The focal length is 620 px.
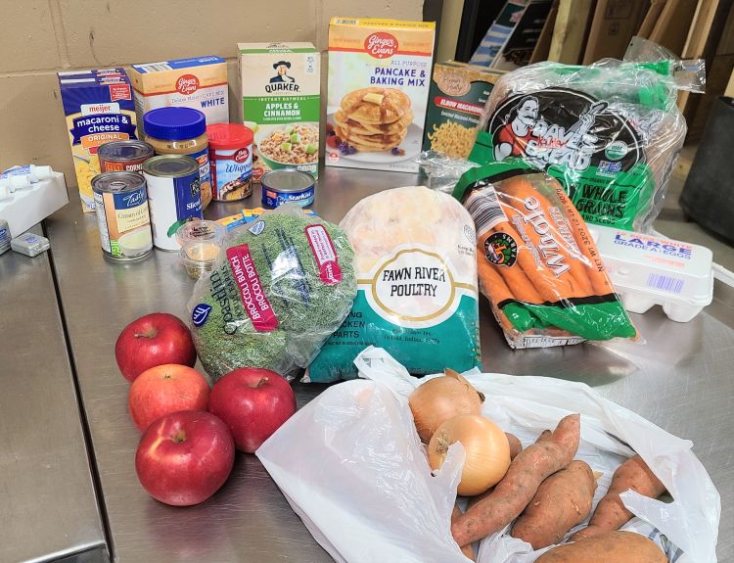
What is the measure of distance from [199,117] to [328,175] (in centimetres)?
38

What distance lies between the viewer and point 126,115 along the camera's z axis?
46.9 inches

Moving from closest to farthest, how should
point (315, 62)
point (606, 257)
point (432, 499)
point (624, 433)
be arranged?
point (432, 499) < point (624, 433) < point (606, 257) < point (315, 62)

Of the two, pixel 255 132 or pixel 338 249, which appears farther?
pixel 255 132

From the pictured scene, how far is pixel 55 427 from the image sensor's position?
2.58 feet

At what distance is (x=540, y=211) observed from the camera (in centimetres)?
105

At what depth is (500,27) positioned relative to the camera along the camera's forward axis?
6.84 ft

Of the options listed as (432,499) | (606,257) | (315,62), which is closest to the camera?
(432,499)

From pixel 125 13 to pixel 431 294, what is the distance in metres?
0.90

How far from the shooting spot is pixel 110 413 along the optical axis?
0.82 meters

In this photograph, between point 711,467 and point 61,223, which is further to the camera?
point 61,223

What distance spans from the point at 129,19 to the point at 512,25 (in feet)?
4.27

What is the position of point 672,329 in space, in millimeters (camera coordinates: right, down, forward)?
(530, 83, 1078)

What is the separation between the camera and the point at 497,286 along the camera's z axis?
3.33 feet

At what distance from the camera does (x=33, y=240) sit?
1.13m

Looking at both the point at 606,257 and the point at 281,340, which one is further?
the point at 606,257

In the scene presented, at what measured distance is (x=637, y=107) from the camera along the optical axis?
1.20 meters

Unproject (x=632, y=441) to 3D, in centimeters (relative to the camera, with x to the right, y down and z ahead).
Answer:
(32, 19, 75)

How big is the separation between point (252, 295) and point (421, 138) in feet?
2.55

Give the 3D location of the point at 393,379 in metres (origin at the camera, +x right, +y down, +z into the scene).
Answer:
(0.04, 0.13, 0.84)

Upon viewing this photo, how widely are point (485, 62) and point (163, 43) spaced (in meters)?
1.18

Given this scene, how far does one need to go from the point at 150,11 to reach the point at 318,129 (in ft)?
1.38

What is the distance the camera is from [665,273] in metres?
1.04
